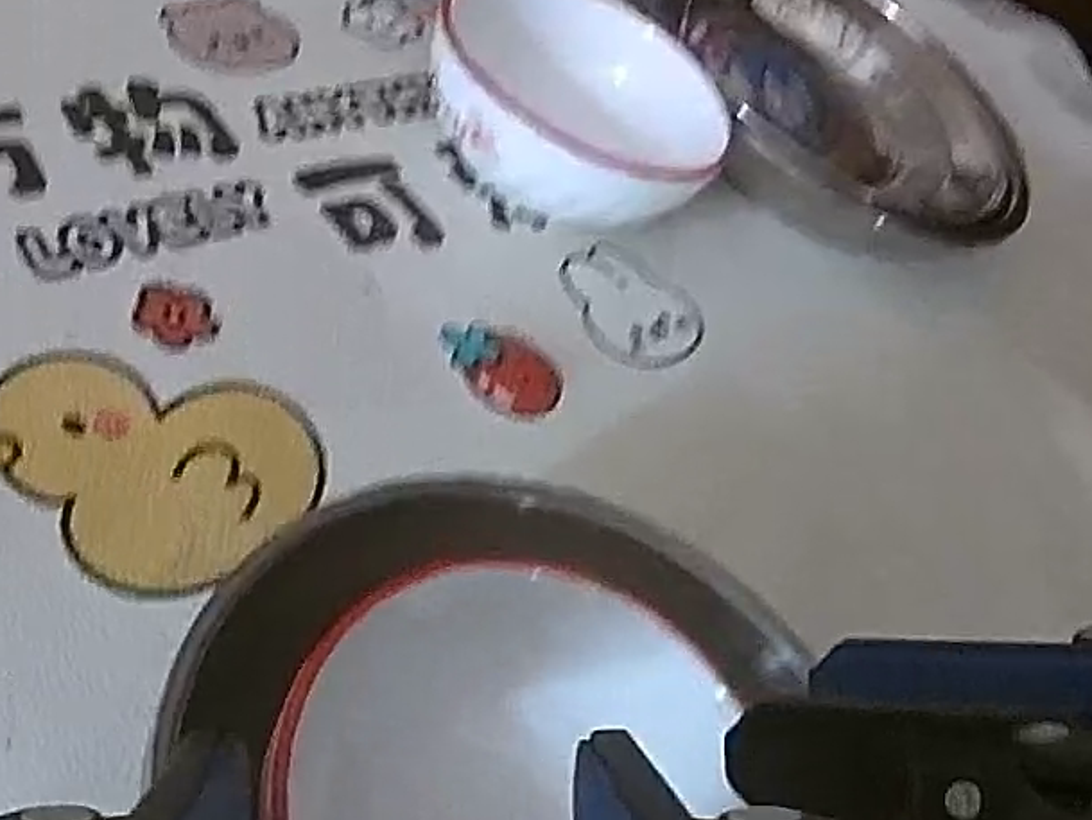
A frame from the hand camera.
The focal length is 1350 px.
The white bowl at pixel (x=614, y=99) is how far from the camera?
38.1 centimeters.

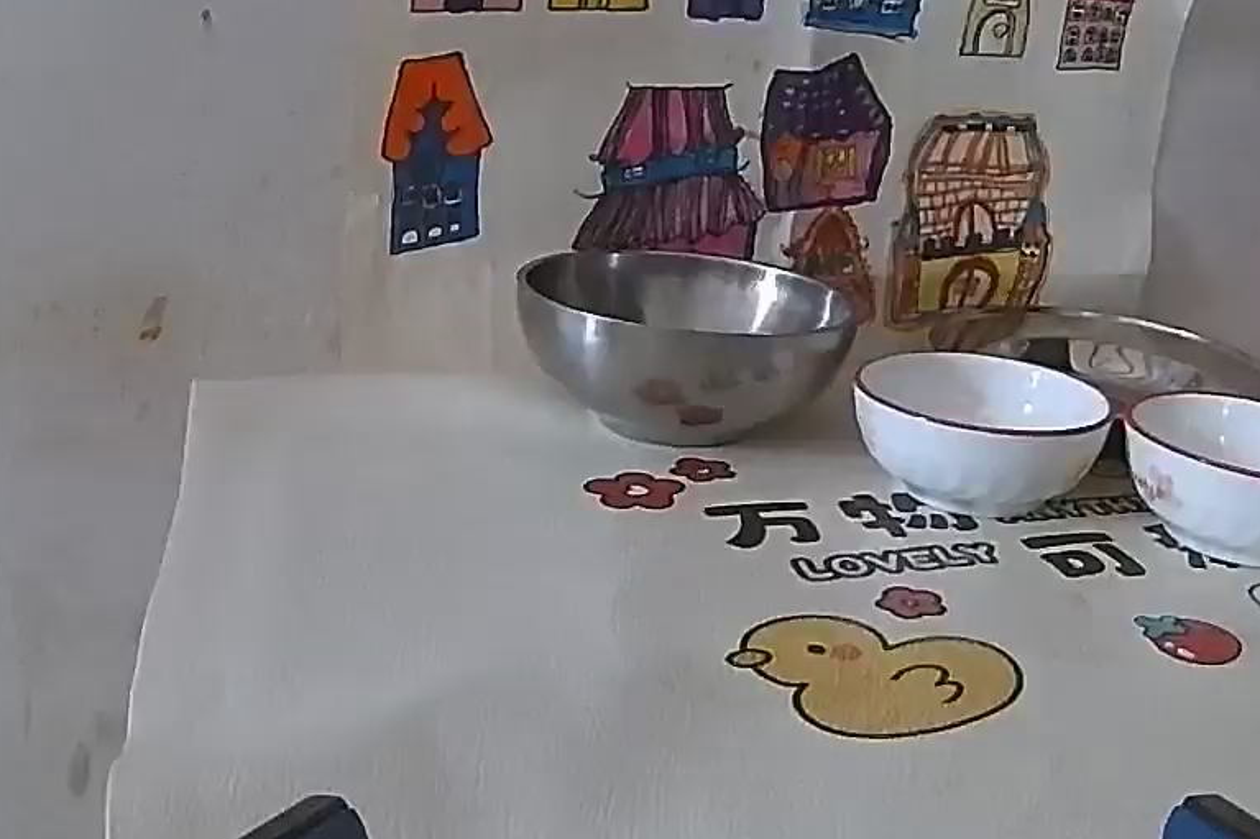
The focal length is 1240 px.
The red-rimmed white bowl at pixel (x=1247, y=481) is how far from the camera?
35.4 centimeters.

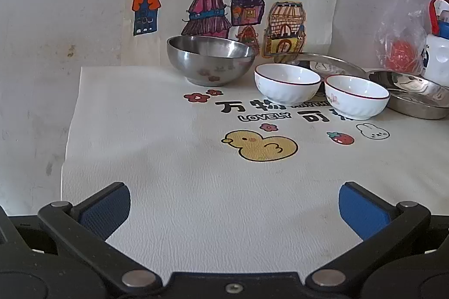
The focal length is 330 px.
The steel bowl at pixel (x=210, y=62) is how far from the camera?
41.5 centimeters.

